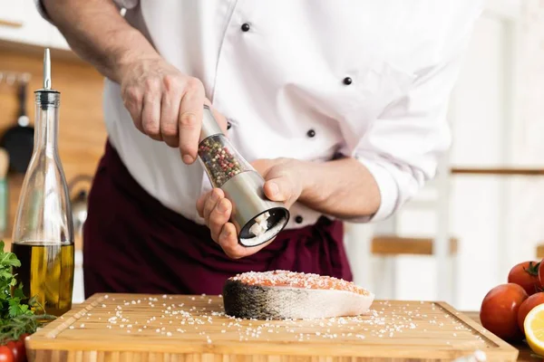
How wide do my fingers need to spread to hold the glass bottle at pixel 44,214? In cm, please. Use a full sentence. The real-world width of the glass bottle at pixel 44,214 is close to 6.3 cm.
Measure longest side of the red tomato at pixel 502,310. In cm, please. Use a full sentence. At its longest, the red tomato at pixel 502,310 measures roughly 6.2 cm.
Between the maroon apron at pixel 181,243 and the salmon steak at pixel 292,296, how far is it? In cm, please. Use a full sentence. The actual distance between the salmon steak at pixel 292,296 and the maroon apron at pixel 181,243 is close to 29.5 cm.
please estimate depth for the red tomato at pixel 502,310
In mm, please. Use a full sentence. From the viewpoint of this photo, the red tomato at pixel 502,310 is 1412 mm away.
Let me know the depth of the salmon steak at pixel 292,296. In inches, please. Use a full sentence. From where the picture was taken, the salmon steak at pixel 292,296 is about 55.0 in away.
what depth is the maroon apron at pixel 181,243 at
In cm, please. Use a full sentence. The maroon apron at pixel 181,243 sits 164.9 cm from the camera.
